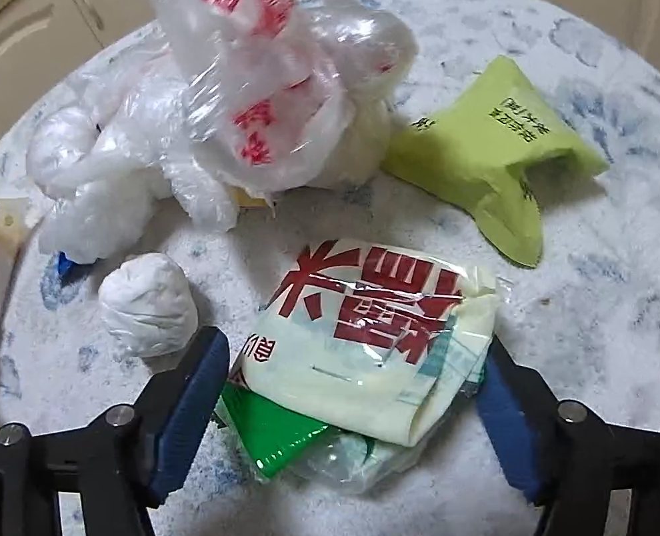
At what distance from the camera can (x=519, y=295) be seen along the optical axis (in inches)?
4.95

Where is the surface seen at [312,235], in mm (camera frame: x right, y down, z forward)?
(-7, -12, 155)

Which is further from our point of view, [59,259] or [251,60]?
[59,259]

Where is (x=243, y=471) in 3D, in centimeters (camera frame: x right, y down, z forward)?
(-2.8, 6.6, 12.0)

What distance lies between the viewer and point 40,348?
159mm

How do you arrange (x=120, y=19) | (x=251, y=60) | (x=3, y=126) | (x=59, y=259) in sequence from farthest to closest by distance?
1. (x=120, y=19)
2. (x=3, y=126)
3. (x=59, y=259)
4. (x=251, y=60)

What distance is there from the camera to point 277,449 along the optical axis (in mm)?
100

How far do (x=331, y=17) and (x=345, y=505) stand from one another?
0.462 feet

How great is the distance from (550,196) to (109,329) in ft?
0.551

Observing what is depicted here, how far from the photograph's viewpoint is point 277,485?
116mm

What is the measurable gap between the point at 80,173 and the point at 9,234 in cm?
10.6

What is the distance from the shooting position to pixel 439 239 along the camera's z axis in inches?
5.58

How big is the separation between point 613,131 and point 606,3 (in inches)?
21.21

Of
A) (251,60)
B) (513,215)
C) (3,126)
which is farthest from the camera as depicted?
(3,126)

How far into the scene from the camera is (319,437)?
0.100 m

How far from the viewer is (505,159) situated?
0.118 m

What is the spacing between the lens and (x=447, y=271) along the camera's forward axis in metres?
0.111

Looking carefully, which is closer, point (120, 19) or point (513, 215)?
point (513, 215)

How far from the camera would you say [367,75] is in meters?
0.100

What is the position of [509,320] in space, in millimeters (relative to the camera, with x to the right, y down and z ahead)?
(57, 18, 123)

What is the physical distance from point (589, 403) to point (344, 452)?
0.075m

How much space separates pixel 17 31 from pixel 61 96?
0.777 metres

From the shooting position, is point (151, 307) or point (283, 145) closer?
point (283, 145)
